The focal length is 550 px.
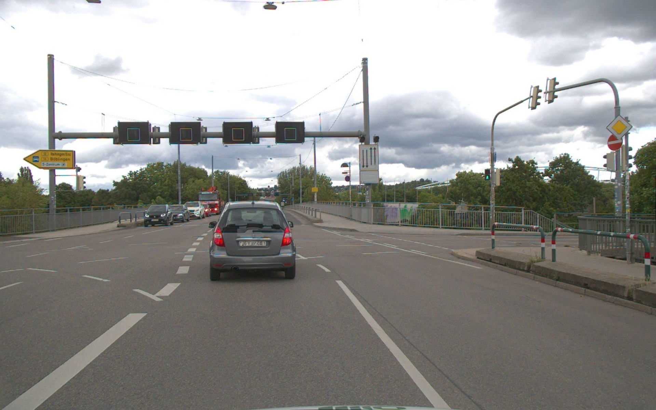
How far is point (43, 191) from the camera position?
40201mm

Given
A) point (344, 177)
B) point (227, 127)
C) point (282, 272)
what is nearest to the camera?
point (282, 272)

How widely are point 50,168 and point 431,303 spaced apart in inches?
1230

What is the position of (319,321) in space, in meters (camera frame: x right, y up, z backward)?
(-0.19, -1.51, -7.28)

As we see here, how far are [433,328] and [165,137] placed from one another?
30379 mm

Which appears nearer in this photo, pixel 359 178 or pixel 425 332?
pixel 425 332

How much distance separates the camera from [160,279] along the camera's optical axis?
37.7ft

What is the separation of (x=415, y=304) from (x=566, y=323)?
226cm

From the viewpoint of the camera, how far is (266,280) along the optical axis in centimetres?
1113

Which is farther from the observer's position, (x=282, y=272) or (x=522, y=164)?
(x=522, y=164)

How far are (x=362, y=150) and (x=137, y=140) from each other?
14.0 meters

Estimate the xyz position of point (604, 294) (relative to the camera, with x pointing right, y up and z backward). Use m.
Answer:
(4.49, -1.46, -9.14)

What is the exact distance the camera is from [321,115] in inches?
1405

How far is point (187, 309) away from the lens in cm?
827

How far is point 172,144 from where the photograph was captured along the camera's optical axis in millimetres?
34743

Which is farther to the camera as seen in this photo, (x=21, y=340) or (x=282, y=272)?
(x=282, y=272)

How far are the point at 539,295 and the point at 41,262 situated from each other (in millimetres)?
13575

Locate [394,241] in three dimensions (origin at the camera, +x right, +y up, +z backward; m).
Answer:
(2.49, -1.55, -22.41)

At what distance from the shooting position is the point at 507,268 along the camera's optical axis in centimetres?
1296

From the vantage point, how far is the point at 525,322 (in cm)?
719

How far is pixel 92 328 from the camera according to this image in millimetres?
6926

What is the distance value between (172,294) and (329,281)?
10.1ft

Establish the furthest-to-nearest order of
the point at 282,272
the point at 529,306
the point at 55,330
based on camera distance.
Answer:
1. the point at 282,272
2. the point at 529,306
3. the point at 55,330
